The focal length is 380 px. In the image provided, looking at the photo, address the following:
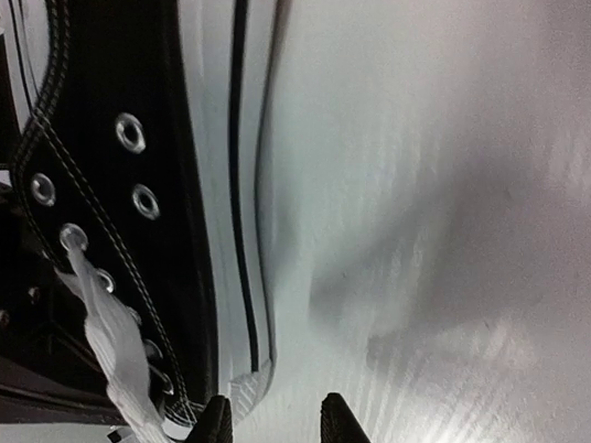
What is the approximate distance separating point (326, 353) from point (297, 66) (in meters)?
0.084

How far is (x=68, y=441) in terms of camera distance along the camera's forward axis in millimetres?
1317

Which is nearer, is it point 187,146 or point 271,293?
point 187,146

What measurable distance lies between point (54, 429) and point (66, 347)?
1.762 metres

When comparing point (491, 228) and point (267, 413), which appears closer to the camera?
point (491, 228)

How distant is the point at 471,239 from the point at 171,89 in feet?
0.223

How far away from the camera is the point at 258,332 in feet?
0.410

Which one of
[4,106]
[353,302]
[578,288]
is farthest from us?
[4,106]

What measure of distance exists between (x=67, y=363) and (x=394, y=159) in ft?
0.389

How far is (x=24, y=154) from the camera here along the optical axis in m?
0.089

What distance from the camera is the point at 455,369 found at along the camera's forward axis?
0.083 m

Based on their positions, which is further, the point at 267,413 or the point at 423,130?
the point at 267,413

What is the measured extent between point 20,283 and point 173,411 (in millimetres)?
78

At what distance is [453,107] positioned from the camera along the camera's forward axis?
6.5 cm

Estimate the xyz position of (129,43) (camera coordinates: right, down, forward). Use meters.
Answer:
(-0.034, -0.037, 0.068)

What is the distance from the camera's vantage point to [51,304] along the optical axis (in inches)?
5.03

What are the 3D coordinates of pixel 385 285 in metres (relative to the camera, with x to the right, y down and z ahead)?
(0.022, 0.016, 0.090)

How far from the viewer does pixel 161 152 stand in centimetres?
7.8

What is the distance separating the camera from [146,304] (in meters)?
0.109

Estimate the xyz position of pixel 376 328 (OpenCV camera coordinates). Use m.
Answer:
(0.022, 0.029, 0.097)

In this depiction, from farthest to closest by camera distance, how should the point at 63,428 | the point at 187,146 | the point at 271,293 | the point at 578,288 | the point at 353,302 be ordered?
the point at 63,428 > the point at 271,293 > the point at 353,302 > the point at 187,146 > the point at 578,288

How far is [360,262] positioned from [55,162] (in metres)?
0.086

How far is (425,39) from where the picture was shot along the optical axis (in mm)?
64
